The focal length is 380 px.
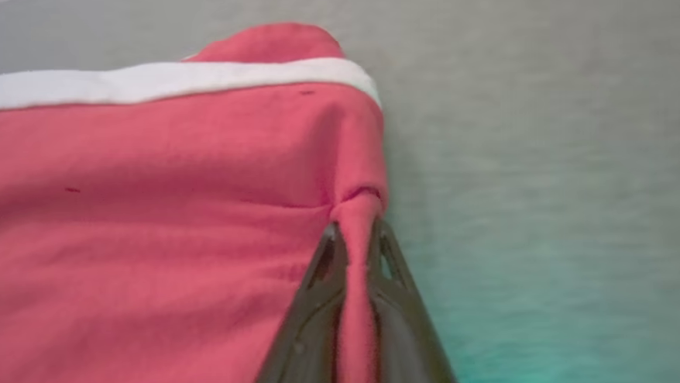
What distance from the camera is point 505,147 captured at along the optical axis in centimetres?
12.4

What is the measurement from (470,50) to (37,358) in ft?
0.561

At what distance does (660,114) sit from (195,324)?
15.6 centimetres

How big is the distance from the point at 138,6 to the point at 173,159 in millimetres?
159

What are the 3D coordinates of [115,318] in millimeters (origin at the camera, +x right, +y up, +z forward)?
(-57, -32, 98)

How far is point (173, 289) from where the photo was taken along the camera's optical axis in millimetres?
101

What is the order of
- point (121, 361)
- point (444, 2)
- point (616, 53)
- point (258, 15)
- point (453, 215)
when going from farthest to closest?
point (258, 15) → point (444, 2) → point (616, 53) → point (453, 215) → point (121, 361)

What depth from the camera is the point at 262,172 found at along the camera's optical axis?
0.114 meters

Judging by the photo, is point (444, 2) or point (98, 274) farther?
point (444, 2)

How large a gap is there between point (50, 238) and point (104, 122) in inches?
1.68

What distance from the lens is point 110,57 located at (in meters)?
0.196

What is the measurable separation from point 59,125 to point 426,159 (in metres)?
0.129

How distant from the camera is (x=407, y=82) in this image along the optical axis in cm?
14.7

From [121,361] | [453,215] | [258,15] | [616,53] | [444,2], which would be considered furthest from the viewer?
[258,15]

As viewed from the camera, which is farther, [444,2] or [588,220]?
[444,2]

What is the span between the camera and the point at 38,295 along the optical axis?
106mm

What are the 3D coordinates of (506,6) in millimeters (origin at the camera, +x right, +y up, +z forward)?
(71, 79, 162)

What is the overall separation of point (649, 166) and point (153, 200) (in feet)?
0.502

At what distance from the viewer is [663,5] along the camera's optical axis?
0.148 m

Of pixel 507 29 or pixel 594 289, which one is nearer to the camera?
pixel 594 289

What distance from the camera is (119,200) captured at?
12.1cm

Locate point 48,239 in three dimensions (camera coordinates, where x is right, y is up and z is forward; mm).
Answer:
(-88, -14, 116)

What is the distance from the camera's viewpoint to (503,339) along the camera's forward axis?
9.6 centimetres
